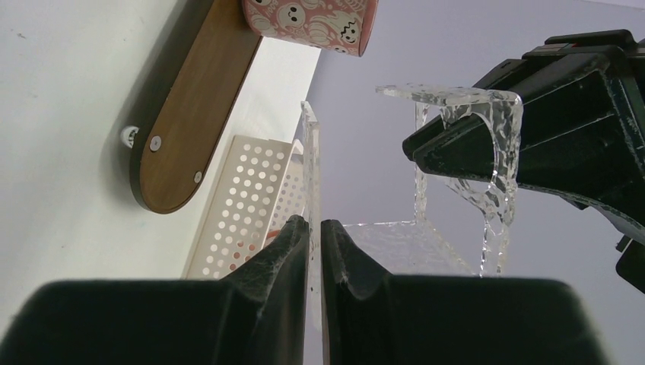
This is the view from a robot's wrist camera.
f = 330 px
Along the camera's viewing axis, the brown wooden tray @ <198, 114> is 28.8 cm out.
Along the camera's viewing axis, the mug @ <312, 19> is 29.0 cm out.
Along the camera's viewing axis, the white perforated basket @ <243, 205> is 41.2 cm out.
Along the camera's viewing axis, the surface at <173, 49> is 25.7 cm out.
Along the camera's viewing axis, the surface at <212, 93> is 30.2 cm out.
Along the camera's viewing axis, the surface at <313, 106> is 75.9 cm out.
